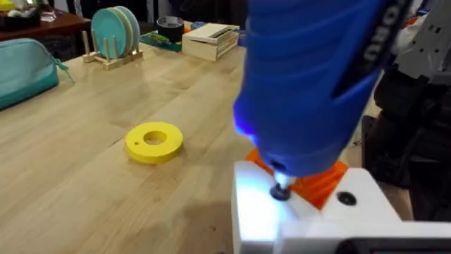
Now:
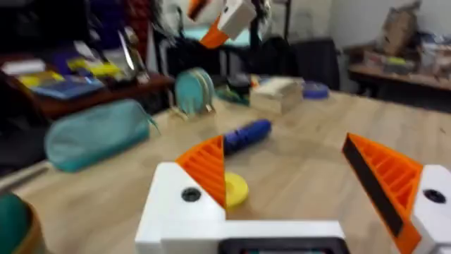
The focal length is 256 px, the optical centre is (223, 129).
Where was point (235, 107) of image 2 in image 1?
[165, 53]
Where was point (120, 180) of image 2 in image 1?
[20, 138]
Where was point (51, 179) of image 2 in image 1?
out of view
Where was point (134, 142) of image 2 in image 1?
[37, 91]
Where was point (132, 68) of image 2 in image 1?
[30, 3]
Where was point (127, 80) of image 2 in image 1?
[23, 16]
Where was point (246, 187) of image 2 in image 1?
[181, 135]
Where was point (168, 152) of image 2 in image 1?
[85, 102]
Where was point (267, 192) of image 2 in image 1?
[202, 141]
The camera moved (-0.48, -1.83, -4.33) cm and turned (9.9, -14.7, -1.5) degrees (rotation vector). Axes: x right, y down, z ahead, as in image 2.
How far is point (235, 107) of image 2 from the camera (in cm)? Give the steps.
Same point in image 1: (165, 53)
Lens distortion: small
Corrected for the turn = (165, 53) rotated by (-9.9, 14.7, 1.5) degrees = (234, 100)
Parallax in y = 100 - 107 = -7 px, too small to triangulate
Estimated depth ~ 86.1 cm
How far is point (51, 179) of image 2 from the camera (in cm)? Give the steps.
Same point in image 1: out of view, so can't triangulate
Estimated depth ~ 50.4 cm
